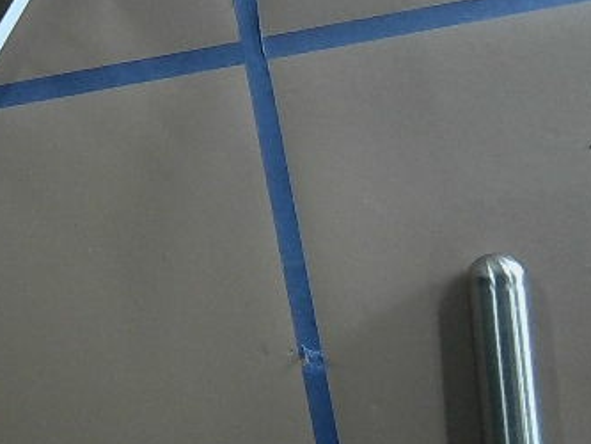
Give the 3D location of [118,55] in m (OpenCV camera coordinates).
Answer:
(-0.075, -0.070, 0.343)

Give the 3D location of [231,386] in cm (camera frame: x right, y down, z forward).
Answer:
(-2.7, 7.0, 35.2)

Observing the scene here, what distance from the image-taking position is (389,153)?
355mm

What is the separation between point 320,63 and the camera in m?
0.351

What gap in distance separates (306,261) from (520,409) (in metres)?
0.105

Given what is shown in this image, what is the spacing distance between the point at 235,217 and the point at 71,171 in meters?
0.072

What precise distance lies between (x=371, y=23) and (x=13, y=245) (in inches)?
7.05

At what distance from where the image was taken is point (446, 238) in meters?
0.358

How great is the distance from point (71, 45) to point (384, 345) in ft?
0.603

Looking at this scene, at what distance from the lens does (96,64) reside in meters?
0.342

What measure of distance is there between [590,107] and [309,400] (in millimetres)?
174

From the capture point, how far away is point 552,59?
361 millimetres

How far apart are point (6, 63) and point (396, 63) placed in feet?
0.544

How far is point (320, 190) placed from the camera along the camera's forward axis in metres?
0.353

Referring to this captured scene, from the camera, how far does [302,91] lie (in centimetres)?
35.1

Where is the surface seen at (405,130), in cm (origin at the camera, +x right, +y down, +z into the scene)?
(4.7, -3.9, 35.6)

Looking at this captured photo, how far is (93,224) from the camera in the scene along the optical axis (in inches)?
13.56

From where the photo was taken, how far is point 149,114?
0.345 metres
